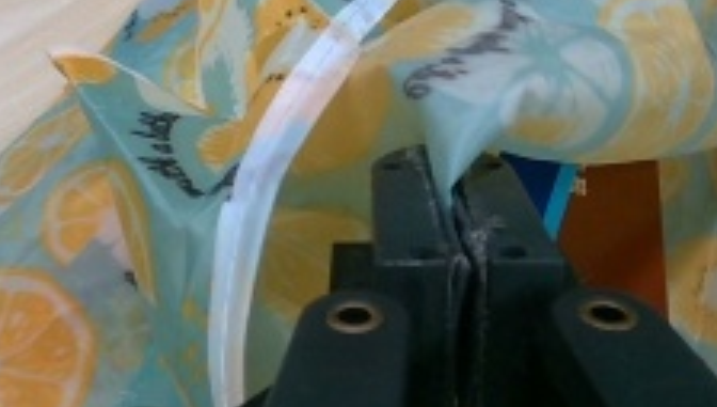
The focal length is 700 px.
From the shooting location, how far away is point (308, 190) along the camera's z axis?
14.9 cm

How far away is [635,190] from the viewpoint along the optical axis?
0.691 ft

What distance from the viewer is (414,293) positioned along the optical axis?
8.0cm

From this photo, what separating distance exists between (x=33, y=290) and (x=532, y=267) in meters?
0.140

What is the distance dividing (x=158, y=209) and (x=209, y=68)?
96 millimetres

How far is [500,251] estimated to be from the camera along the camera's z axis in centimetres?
8.1

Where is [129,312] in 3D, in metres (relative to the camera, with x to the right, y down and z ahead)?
(-0.054, 0.026, 0.170)

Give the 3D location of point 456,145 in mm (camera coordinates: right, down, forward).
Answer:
(14, -9, 102)

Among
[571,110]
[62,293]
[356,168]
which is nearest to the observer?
[571,110]

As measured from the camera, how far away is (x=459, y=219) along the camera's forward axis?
0.092 metres

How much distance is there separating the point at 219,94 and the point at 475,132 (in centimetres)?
12.9

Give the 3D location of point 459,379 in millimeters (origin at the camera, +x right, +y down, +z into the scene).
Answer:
(12, 21, 83)

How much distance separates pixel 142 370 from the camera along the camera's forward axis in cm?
16.0

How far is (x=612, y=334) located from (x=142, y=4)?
25.4cm

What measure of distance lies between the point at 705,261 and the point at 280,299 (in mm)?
159

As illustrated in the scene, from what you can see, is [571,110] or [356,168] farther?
[356,168]

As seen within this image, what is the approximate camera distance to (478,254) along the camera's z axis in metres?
0.081

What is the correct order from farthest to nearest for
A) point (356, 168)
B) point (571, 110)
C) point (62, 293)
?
1. point (62, 293)
2. point (356, 168)
3. point (571, 110)

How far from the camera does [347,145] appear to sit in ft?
0.447

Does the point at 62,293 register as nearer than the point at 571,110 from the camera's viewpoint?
No

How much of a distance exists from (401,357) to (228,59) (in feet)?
0.564

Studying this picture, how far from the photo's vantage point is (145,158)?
15.2 cm
